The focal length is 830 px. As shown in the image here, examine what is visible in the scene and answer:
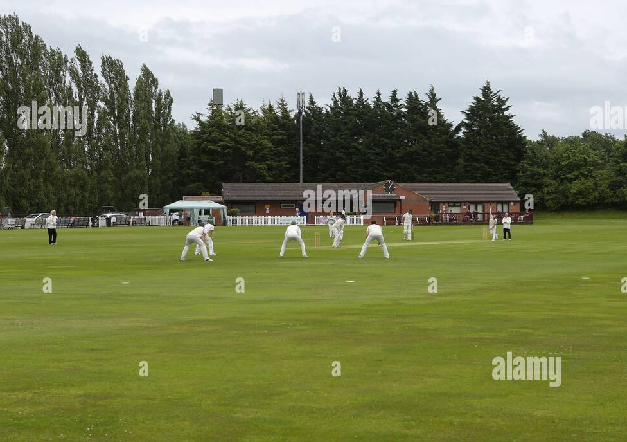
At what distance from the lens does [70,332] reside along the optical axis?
559 inches

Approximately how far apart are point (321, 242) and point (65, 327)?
33.4 m

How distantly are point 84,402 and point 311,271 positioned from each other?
1826 centimetres

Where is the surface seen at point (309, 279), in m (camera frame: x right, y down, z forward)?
(-0.10, 1.72, 24.35)

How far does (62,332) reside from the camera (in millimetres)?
14134

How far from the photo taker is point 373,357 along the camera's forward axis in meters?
11.7

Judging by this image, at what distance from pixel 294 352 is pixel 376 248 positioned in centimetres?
2947

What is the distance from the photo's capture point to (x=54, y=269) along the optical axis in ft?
93.8

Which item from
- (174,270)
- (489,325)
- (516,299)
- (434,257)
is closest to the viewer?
(489,325)

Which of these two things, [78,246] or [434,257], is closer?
[434,257]

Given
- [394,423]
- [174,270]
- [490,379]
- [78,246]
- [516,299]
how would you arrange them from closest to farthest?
[394,423] → [490,379] → [516,299] → [174,270] → [78,246]

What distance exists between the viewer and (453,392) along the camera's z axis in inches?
372

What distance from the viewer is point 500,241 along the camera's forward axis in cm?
4972

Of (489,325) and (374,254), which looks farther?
(374,254)

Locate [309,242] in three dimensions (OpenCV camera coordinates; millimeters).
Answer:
(-202, 1277, 48450)

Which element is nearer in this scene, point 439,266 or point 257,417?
point 257,417

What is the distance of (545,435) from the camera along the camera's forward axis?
25.1ft

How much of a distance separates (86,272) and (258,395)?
63.9 feet

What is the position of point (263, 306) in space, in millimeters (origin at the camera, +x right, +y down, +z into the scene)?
(-1065, 1831, 17795)

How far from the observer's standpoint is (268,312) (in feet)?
55.3

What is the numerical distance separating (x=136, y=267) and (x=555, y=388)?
21.9m

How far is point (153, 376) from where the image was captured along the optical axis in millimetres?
10418

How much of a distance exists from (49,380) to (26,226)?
241ft
